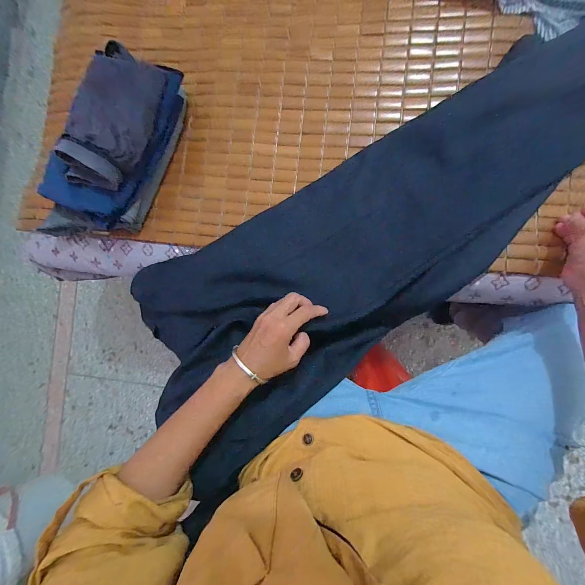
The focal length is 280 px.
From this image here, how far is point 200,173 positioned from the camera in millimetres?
510

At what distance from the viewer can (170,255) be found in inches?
19.85

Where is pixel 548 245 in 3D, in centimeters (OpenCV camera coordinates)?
(37.2, -6.9, 41.3)

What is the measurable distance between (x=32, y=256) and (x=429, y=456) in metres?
0.76

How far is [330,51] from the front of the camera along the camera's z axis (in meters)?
0.49

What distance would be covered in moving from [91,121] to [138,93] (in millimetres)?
84

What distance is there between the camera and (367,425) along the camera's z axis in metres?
0.32

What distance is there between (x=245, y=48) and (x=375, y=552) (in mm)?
709

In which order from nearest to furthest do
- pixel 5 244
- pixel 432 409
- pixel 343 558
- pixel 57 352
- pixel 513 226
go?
pixel 343 558 → pixel 432 409 → pixel 513 226 → pixel 57 352 → pixel 5 244

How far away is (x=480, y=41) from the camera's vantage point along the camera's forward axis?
0.46 m

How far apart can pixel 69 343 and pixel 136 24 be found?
1042 millimetres

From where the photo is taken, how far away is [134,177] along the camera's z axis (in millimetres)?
449

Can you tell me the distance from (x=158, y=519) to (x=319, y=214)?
1.394ft

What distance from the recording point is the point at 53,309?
116.0 cm

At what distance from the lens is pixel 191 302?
46.0cm

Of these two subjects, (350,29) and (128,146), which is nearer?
(128,146)

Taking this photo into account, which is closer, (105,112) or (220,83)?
(105,112)

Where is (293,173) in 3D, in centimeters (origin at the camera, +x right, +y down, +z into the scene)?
(0.1, -20.7, 49.6)

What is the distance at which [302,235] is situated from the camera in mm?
447

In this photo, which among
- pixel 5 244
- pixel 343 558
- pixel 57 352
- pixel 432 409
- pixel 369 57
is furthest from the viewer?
pixel 5 244

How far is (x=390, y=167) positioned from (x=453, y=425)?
37.6 centimetres

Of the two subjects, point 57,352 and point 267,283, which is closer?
point 267,283

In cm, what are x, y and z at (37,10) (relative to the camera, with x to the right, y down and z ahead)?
(-113.3, -125.2, 126.4)
